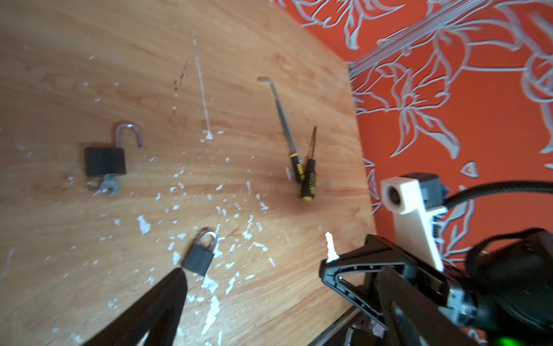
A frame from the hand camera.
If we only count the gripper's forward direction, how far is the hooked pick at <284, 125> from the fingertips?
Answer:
35.4cm.
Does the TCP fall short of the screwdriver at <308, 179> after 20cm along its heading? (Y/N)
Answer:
Y.
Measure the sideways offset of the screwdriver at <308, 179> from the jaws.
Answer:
Right by 6.3cm.
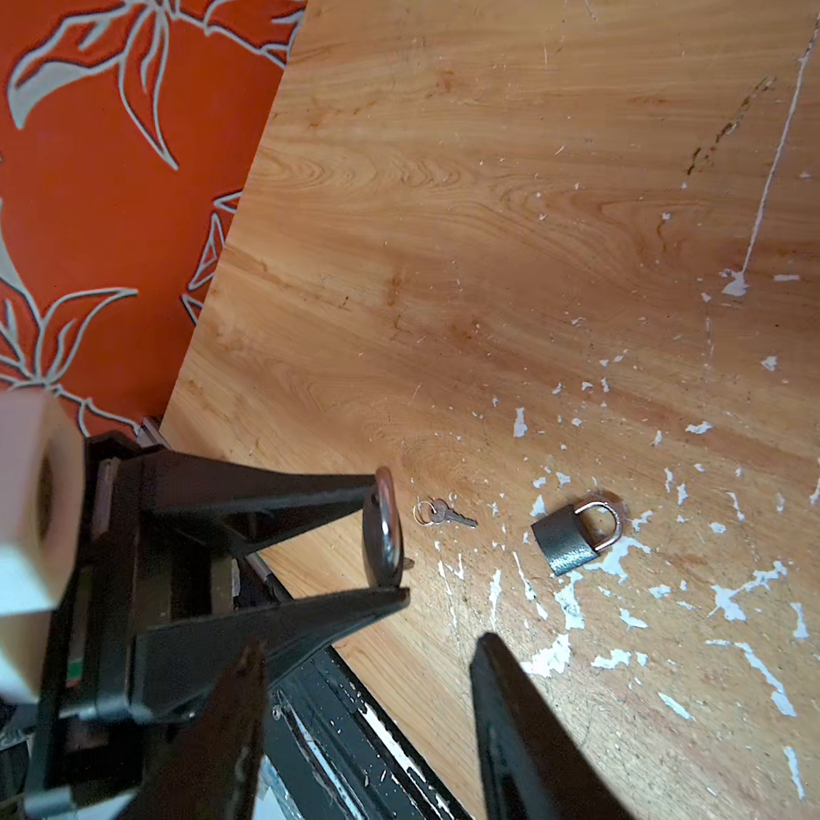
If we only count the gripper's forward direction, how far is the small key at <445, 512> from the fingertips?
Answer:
20.9cm.
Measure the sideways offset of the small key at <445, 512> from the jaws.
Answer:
Right by 5.8cm.
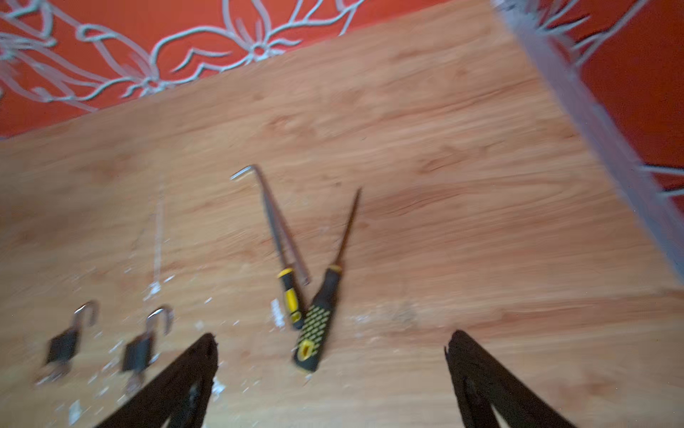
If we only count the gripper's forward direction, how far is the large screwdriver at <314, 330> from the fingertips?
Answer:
9.3cm.
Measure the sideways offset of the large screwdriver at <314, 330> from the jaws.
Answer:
Left by 1.7cm.
